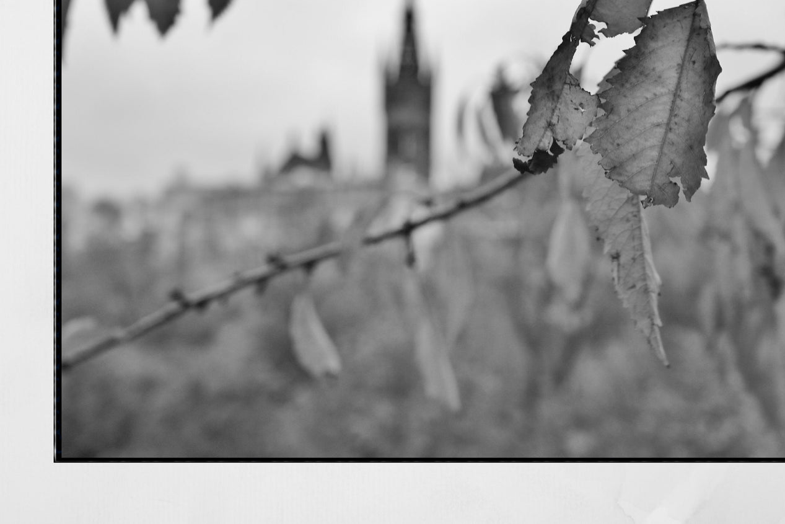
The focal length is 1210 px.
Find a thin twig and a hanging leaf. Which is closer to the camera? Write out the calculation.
Thin twig: at (282, 266), depth ≈ 54.0 cm
Hanging leaf: at (556, 77), depth ≈ 44.9 cm
Comparison: 44.9 < 54.0
Closer to the camera: hanging leaf
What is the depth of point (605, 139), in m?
0.451
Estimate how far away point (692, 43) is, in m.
0.453
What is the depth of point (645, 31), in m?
0.454
